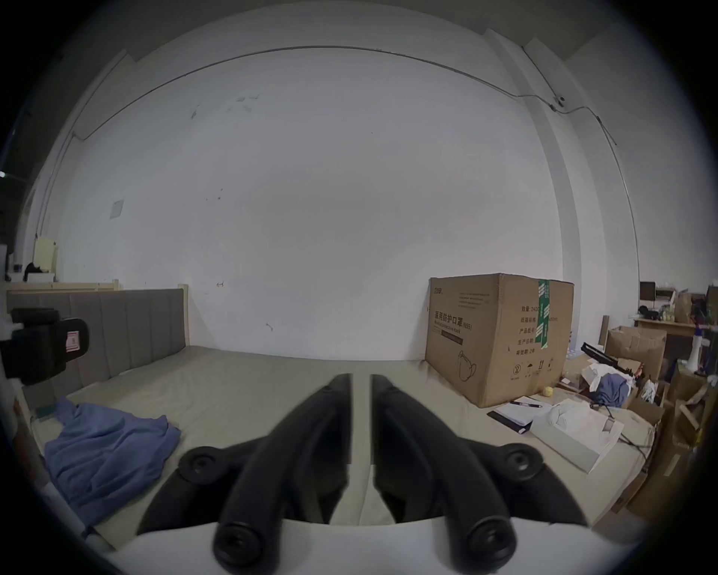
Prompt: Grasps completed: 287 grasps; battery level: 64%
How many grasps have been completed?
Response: 287 grasps have been completed.

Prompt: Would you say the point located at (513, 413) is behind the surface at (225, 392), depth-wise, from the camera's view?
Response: No

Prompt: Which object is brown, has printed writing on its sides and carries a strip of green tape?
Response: It is a large cardboard box.

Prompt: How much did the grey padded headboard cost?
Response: The photo can't show what the headboard cost, so I can't tell.

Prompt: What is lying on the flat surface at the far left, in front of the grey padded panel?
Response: It is a crumpled piece of blue cloth.

